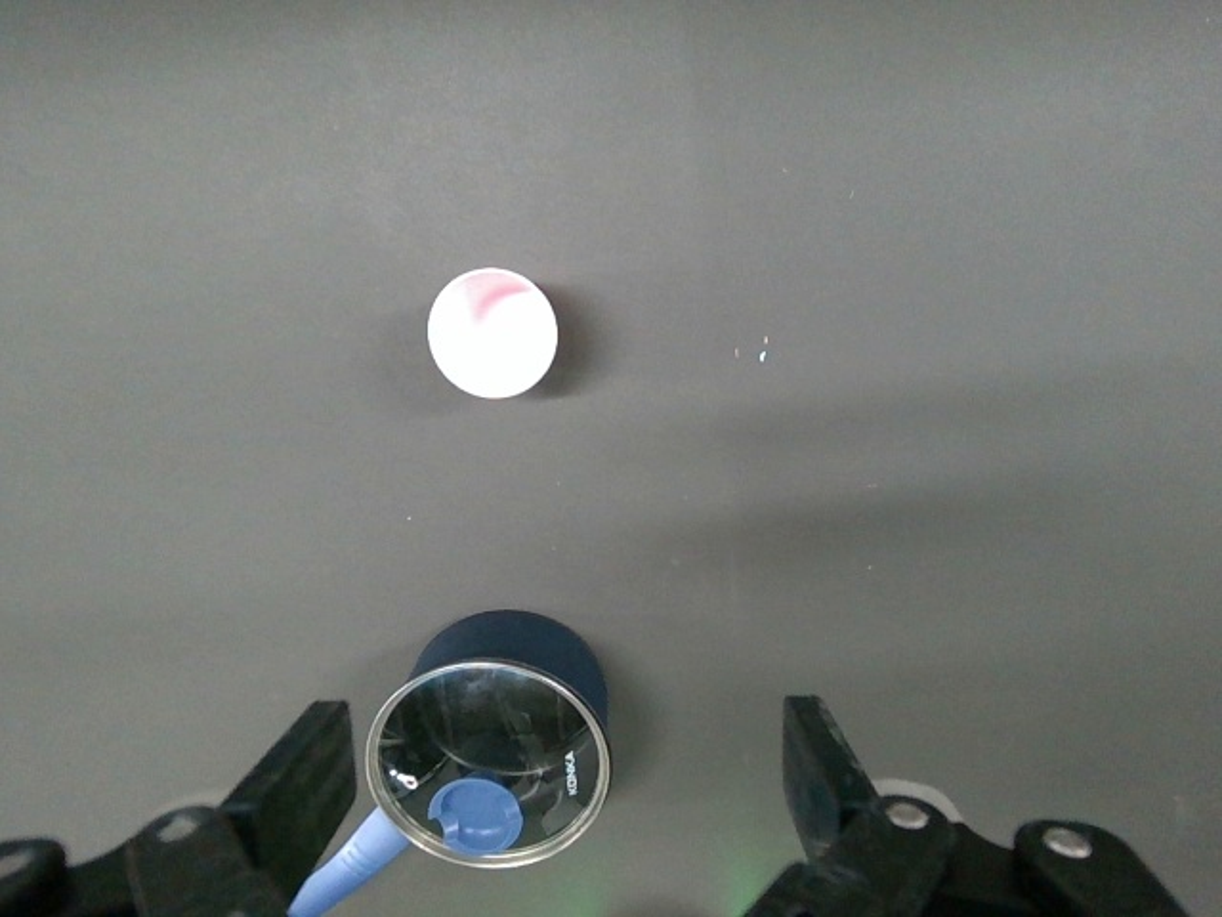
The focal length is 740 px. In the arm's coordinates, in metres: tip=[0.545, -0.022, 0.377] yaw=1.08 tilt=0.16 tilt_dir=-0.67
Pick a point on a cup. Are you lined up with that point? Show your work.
Cup: pixel (493, 335)
Spot straight below the gripper: (616, 424)
Gap right in the picture ~ -0.072 m
Gap up in the picture ~ 0.069 m
Picture right, in the arm's axes = (cos(yaw), sin(yaw)) = (cos(1.08), sin(1.08)) = (0.471, 0.882)
Picture up, in the arm's axes = (-sin(yaw), cos(yaw)) = (-0.882, 0.471)
Move = gap right * picture right + gap up * picture up = -0.072 * (0.471, 0.882) + 0.069 * (-0.882, 0.471) = (-0.095, -0.031) m
Goal = tip + move = (0.545, -0.022) + (-0.095, -0.031) = (0.450, -0.053) m
Distance to move = sqrt((-0.095)**2 + (-0.031)**2) = 0.100 m
Lined up (within 0.02 m)? 0.100 >= 0.02, so no
